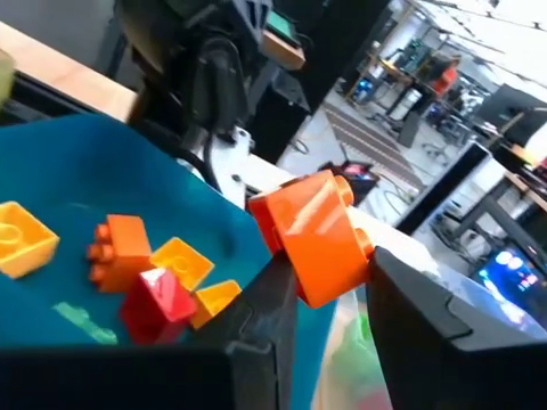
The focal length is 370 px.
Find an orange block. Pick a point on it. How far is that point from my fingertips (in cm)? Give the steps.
Where the fingertips would meet: at (324, 267), depth ~ 10.9 cm
Orange block: at (315, 234), depth ~ 9.5 cm
Forward = object depth - fingertip depth = 9.5 - 10.9 = -1.4 cm
Right of the fingertips ~ -0.4 cm
Down from the fingertips ~ -1.1 cm
Distance = sqrt(forward**2 + right**2 + down**2) = sqrt((-1.4)**2 + (-0.4)**2 + (-1.1)**2) = 1.8 cm
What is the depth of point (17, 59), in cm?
34.8
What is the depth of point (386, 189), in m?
3.581
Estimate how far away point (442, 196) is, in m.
2.501
